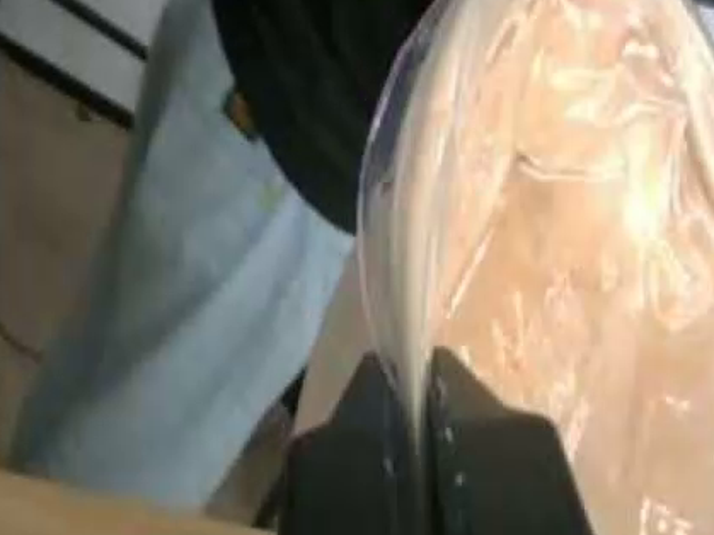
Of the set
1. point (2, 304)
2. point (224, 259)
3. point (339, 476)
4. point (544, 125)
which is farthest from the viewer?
point (2, 304)

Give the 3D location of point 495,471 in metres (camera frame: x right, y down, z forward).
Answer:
(0.019, 0.021, 0.115)

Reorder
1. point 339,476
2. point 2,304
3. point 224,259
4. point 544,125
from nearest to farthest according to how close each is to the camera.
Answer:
point 339,476
point 544,125
point 224,259
point 2,304

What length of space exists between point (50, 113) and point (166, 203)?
1.721 m

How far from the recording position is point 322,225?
0.905 meters

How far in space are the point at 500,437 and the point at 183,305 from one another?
833mm

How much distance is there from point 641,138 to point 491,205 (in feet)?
0.152

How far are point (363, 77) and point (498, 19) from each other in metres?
0.687

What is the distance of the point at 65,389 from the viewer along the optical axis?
1049 mm

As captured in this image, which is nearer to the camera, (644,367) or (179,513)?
(644,367)

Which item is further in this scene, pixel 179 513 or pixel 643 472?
pixel 179 513

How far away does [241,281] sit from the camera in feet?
2.983

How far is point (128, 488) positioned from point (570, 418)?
89.1 centimetres

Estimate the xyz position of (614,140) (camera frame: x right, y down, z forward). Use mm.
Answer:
(62, -23, 205)

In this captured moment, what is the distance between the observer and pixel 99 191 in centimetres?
239.7

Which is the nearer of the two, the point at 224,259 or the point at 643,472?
the point at 643,472

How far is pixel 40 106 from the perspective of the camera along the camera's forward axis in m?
2.446

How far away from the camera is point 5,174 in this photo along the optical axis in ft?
7.029

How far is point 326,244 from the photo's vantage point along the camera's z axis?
3.004 ft

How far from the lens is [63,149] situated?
7.874ft

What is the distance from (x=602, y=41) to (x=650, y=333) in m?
0.055

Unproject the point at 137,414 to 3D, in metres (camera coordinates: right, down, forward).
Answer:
(-0.261, 0.132, 0.974)

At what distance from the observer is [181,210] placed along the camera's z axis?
2.983ft
